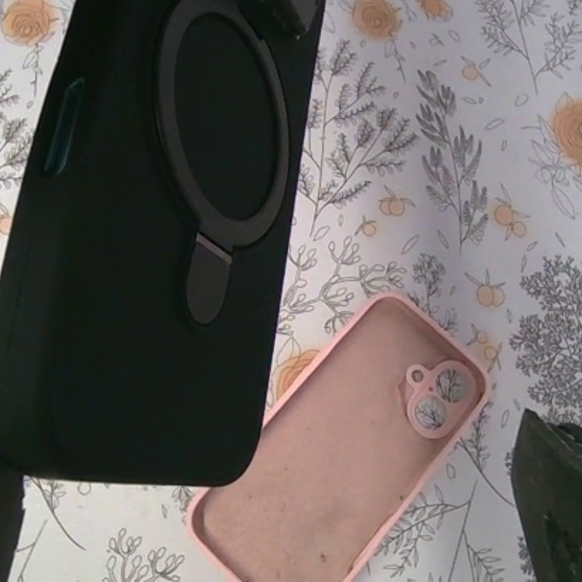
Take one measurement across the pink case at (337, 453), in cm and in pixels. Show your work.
True span ≈ 7.7 cm
Endpoints: (278, 402), (403, 510)
Span in the image = sqrt((403 - 278)^2 + (510 - 402)^2) = 165 px
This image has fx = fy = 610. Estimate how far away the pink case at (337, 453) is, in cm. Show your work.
Distance = focal length * true span / span in the image = 610 * 7.7 / 165 = 28.5 cm
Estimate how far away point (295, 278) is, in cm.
31.5
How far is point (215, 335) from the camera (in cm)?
13.1
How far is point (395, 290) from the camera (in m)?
0.318
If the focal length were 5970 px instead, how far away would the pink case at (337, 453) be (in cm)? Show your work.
Distance = focal length * true span / span in the image = 5970 * 7.7 / 165 = 278.6 cm
